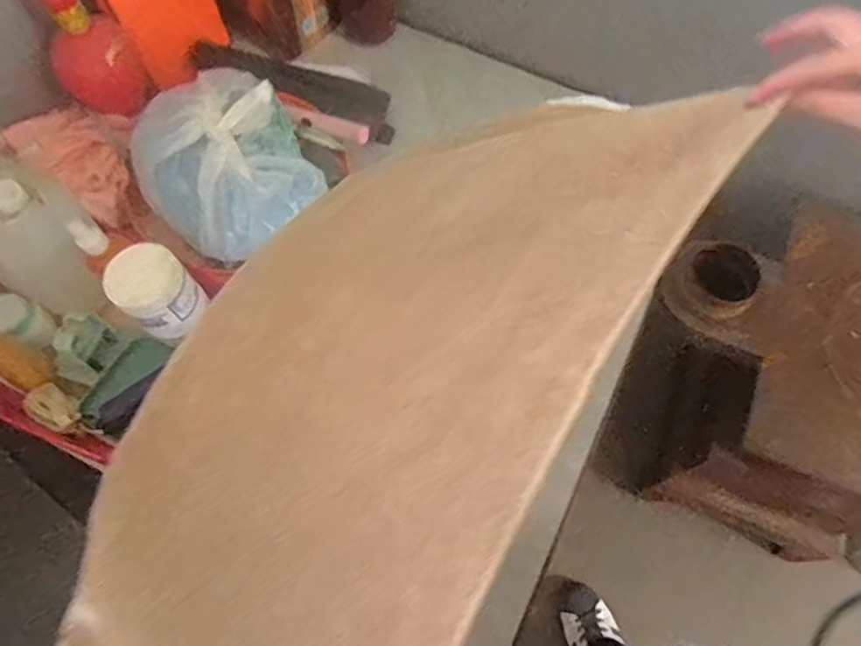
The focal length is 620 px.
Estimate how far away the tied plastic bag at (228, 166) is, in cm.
75.0
